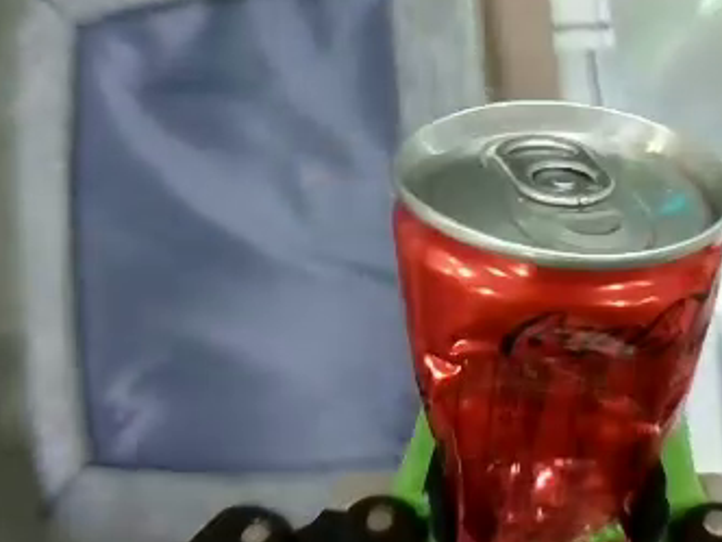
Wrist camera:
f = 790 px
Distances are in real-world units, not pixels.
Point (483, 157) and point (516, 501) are 5.4cm apart.
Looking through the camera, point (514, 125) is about 12.7cm away.
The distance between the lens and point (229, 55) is 35.1cm.
